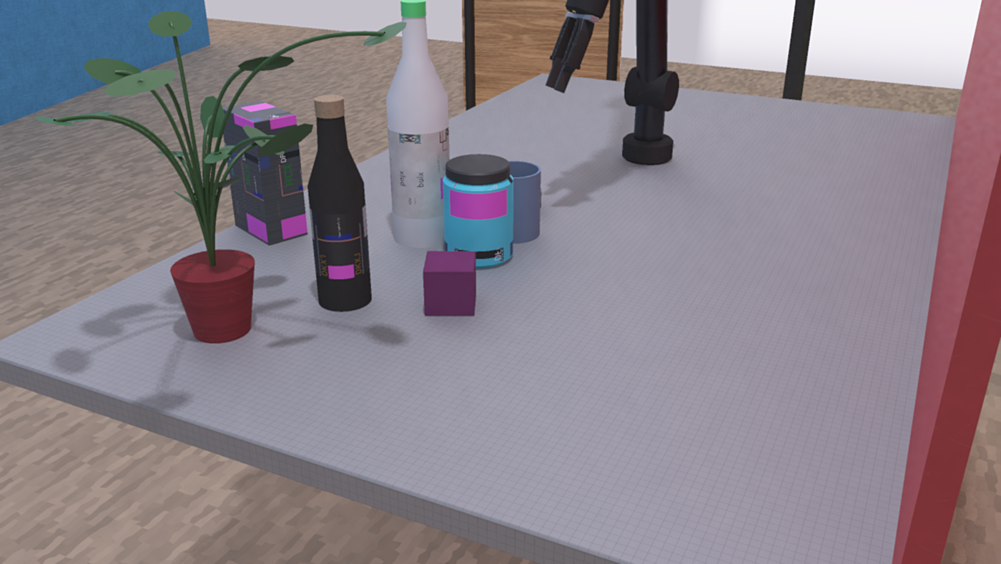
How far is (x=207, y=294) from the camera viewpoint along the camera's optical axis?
2.979 ft

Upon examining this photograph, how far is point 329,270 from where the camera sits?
3.242 ft

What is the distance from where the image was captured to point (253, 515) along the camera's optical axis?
5.710 ft

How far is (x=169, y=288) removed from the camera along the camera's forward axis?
3.483ft

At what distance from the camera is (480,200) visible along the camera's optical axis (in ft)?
3.505

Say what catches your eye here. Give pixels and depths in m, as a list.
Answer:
- bottle (338, 215): 0.959 m

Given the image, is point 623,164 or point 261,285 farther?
point 623,164

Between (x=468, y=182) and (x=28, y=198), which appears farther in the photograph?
(x=28, y=198)

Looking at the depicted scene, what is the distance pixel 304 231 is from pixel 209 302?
12.08 inches

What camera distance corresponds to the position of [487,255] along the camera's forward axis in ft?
3.608

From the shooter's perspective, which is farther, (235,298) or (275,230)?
(275,230)

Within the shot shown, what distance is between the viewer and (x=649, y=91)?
1432 millimetres

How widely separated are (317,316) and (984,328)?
694mm

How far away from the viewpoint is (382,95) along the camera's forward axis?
4.730 meters

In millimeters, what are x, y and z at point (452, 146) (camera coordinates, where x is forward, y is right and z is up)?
(1573, -83, 234)

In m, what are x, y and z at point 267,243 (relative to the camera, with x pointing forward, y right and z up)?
(1.177, -0.301, 0.049)

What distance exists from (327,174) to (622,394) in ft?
1.238

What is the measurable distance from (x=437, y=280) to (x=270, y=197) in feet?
0.994
